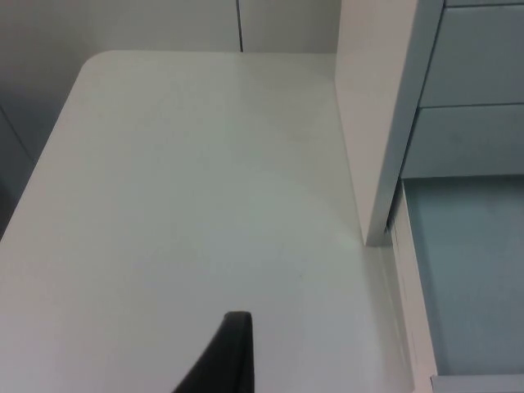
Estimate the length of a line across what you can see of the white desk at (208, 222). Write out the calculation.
Real size ≈ 34.9 cm
Opposite edges: (10, 222), (357, 222)
Size in the image = 357 - 10 = 347 px
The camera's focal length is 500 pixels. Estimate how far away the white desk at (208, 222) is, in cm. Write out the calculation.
Distance from the camera = focal length * real size / size in the image = 500 * 34.9 / 347 = 50.3 cm
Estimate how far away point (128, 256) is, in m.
0.481
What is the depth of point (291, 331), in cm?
42.9
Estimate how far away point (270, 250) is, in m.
0.481
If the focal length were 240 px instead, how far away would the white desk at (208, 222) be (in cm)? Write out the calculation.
Distance from the camera = focal length * real size / size in the image = 240 * 34.9 / 347 = 24.1 cm
